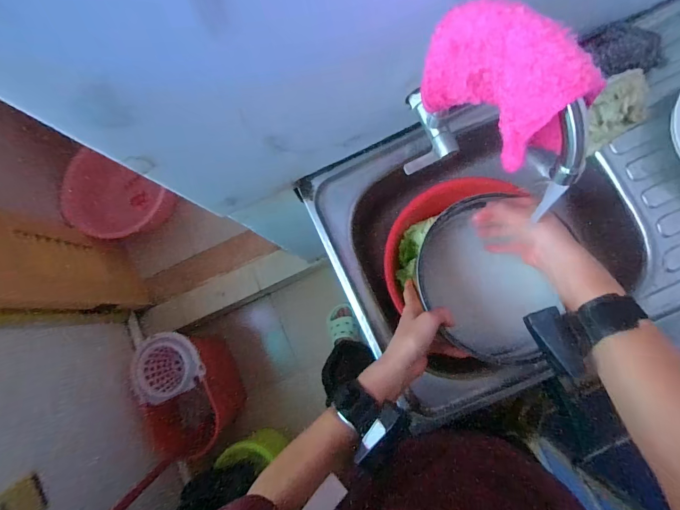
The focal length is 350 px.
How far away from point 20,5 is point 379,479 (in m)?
0.613

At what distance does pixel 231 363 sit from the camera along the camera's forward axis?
1.260 meters

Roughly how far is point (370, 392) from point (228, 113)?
1.259ft

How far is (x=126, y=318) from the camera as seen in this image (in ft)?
3.687

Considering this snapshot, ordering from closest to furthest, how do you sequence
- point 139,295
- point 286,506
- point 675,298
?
point 286,506 < point 675,298 < point 139,295

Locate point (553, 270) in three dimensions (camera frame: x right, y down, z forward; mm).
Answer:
(235, 17, 373)

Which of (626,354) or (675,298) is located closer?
(626,354)

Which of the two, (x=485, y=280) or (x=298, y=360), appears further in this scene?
(x=298, y=360)

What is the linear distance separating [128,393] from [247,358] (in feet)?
1.236

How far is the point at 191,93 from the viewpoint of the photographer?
41.7 cm

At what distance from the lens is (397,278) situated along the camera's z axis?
1.935 ft

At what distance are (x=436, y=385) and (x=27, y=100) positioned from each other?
548 mm

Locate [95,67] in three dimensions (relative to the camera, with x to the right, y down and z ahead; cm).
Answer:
(-22.3, -17.0, 33.0)

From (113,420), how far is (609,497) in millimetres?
1213

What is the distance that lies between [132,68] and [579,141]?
1.352 feet

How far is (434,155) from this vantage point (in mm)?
465

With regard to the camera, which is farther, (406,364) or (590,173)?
(590,173)

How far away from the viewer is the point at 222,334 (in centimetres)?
124.3

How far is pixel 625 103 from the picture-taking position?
1.578 feet

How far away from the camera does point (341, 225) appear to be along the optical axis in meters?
0.572

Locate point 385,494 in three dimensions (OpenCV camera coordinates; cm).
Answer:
(6.3, 32.8, 47.1)

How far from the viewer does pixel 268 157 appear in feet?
1.710

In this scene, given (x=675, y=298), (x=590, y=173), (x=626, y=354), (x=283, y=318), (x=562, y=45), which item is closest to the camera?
(x=562, y=45)
